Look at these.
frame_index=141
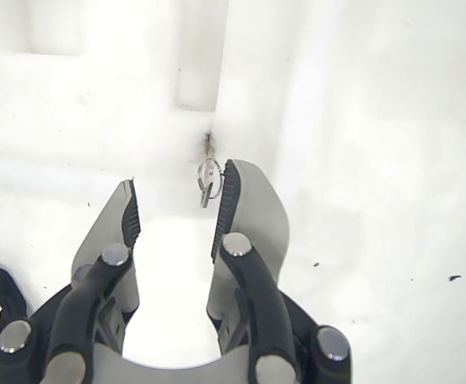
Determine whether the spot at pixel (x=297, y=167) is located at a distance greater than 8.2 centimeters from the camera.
yep
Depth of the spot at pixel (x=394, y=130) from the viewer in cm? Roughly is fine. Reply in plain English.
Estimated at 18 centimeters.
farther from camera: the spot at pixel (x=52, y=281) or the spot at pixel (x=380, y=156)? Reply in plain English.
The spot at pixel (x=52, y=281), by depth.
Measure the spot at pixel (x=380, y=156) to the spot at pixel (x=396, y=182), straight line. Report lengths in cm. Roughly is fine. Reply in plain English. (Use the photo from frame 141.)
Looks like 2 centimeters.
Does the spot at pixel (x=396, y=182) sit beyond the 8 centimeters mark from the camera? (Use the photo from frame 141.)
yep
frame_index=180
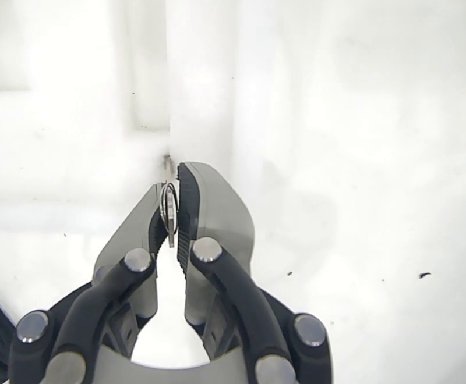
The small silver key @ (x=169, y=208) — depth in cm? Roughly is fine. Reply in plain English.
11 centimeters.
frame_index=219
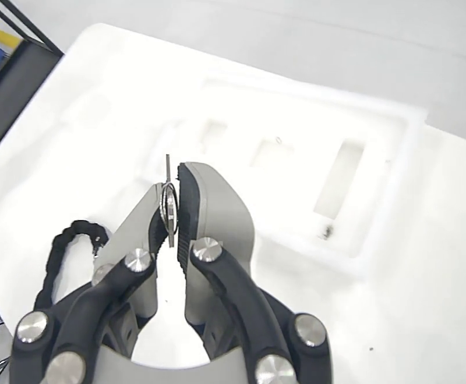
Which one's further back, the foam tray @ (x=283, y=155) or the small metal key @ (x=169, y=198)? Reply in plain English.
The foam tray.
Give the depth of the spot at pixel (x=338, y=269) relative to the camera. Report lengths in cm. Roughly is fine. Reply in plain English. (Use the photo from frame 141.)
22 centimeters, roughly.
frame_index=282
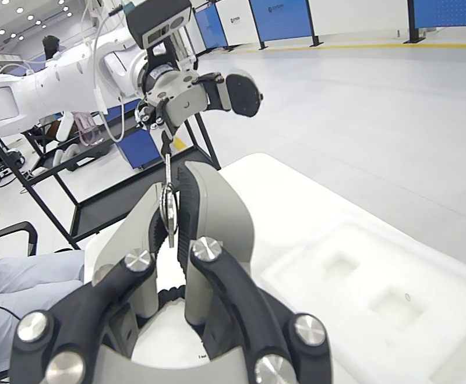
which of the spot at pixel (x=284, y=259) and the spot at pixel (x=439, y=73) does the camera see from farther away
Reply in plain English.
The farther one is the spot at pixel (x=439, y=73).
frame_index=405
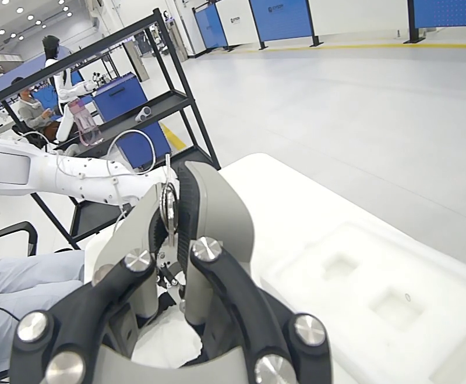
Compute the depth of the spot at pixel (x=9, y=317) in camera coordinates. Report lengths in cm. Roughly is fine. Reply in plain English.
Estimated at 66 centimeters.
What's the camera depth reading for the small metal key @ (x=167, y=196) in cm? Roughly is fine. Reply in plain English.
11 centimeters from the camera.
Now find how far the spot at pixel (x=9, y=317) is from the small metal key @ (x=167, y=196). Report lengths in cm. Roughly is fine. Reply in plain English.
The distance is about 86 centimeters.
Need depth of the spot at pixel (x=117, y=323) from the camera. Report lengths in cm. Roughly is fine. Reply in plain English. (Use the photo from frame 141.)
8 centimeters or so.
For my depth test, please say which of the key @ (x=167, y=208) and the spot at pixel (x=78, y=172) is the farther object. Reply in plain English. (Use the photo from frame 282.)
The spot at pixel (x=78, y=172) lies farther out.
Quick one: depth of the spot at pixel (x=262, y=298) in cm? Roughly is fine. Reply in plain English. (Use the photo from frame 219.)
Depth: 8 centimeters.
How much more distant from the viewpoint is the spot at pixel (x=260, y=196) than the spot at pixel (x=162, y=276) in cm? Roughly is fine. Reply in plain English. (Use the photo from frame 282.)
The spot at pixel (x=260, y=196) is farther by 11 centimeters.
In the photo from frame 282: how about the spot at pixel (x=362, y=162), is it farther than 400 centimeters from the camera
nope
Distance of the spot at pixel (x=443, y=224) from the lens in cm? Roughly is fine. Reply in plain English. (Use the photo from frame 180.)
It's roughly 20 centimeters from the lens.
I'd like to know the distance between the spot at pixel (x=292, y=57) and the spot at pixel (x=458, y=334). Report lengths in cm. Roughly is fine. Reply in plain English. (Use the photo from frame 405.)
roughly 436 centimeters
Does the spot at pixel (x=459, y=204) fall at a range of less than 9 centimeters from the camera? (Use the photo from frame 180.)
nope
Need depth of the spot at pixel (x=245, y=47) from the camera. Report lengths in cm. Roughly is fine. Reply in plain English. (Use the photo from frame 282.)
It's roughly 557 centimeters from the lens.
